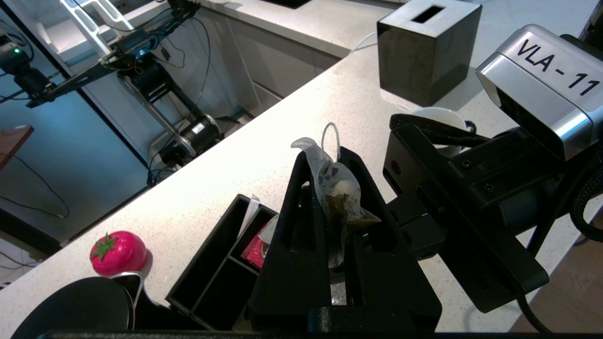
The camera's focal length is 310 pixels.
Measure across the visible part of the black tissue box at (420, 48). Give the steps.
Physical size ≈ 18.3 cm
Edges: (377, 40), (470, 59)
Apparent size = √((470 − 377)² + (59 − 40)²) = 95 px
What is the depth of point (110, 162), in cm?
159.6
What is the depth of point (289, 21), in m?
0.968
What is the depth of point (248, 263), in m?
0.412
